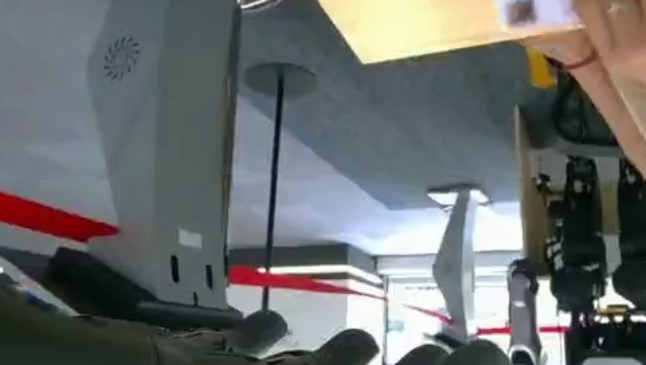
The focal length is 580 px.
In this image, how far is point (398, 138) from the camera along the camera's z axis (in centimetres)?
283.4

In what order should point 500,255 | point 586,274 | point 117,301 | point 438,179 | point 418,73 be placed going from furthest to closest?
point 500,255 → point 438,179 → point 418,73 → point 586,274 → point 117,301

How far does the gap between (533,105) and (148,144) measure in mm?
1929

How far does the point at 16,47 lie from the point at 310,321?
362.8 cm

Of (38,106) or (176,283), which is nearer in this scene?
(176,283)

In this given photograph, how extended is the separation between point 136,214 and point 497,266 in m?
4.928

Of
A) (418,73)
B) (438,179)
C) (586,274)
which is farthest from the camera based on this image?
(438,179)

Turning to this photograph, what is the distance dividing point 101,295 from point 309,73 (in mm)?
1467

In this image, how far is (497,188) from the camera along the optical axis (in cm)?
360.8

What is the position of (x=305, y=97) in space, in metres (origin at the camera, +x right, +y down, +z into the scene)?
(-0.070, -0.347, 2.418)

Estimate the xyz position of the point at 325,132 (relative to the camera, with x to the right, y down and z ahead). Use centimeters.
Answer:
(1.4, -23.3, 276.5)

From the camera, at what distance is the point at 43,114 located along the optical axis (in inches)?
101.86

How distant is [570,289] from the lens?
1640 millimetres

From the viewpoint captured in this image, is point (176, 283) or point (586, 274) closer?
point (176, 283)

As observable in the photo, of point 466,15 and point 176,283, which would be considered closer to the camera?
point 466,15

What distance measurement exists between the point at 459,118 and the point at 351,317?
2.911 metres

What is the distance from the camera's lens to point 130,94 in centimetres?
108.5

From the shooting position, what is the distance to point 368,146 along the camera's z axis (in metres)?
2.936

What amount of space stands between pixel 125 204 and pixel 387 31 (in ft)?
2.090

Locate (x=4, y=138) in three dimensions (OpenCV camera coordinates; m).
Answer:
(-1.548, -0.210, 2.855)

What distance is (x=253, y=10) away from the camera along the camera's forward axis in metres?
1.839

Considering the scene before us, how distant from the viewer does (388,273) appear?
19.019ft

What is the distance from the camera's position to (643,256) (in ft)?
5.290
